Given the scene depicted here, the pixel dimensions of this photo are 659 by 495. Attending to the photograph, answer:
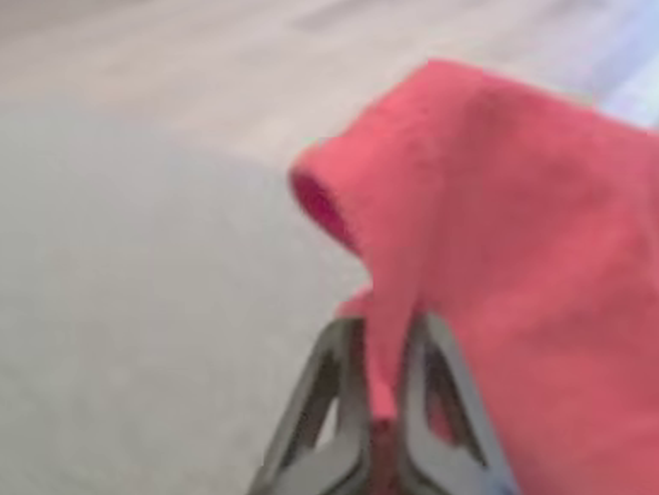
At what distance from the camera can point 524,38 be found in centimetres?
166.9

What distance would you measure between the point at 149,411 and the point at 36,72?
4.850 feet

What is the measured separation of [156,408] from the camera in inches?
9.87

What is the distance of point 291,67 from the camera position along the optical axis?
1.565 metres

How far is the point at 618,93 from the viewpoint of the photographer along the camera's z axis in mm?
1409

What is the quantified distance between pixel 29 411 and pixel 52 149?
21.0 cm

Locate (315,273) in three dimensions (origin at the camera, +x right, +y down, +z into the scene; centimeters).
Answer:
(-0.5, 1.0, 31.7)

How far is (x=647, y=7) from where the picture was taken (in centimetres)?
179.2

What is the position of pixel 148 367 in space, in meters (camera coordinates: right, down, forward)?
(-0.057, 0.038, 0.269)

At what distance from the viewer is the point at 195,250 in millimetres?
334

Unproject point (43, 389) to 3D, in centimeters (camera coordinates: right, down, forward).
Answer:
(-8.8, 4.4, 26.3)

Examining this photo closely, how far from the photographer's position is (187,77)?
1.554 metres

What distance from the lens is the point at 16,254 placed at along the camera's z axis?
0.337 metres

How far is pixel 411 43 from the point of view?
1655 millimetres
